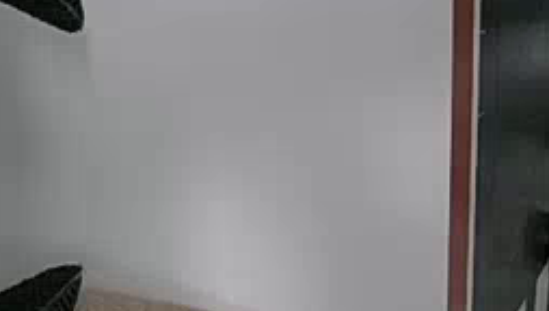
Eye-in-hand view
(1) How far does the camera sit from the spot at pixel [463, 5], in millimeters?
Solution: The spot at pixel [463, 5] appears at a camera distance of 2579 mm.
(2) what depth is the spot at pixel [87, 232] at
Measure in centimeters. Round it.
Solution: Relative to the camera, the spot at pixel [87, 232] sits at a depth of 23 cm.
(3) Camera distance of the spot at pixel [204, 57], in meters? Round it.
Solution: The distance between the lens and the spot at pixel [204, 57] is 0.27 m.
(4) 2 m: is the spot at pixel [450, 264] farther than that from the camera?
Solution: yes
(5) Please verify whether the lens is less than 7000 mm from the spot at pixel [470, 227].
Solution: yes
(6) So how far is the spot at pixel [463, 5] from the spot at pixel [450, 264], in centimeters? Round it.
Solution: The 3D distance between the spot at pixel [463, 5] and the spot at pixel [450, 264] comes to 155 cm.
